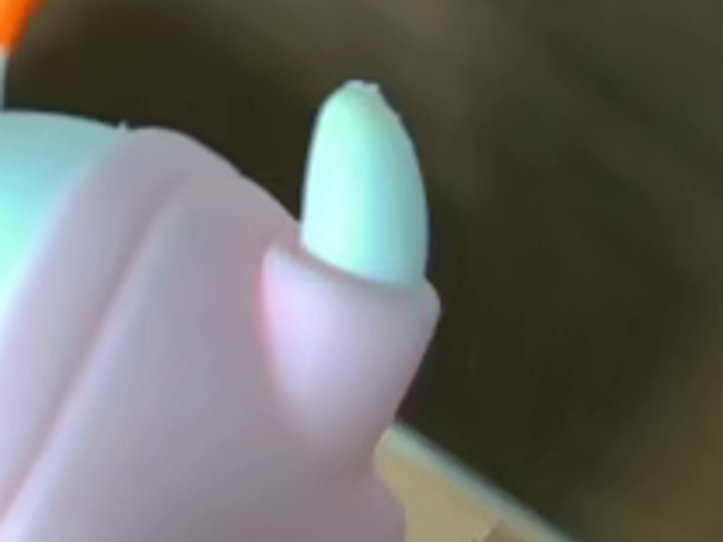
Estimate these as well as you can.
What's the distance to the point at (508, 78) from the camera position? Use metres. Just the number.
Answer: 0.309
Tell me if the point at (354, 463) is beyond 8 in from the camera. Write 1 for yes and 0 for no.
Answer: 0
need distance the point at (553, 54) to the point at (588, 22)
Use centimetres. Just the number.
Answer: 1.3
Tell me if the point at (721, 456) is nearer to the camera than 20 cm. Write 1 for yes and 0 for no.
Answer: 0
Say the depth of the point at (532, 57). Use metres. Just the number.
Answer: 0.310
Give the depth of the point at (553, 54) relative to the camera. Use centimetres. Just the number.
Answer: 31.1
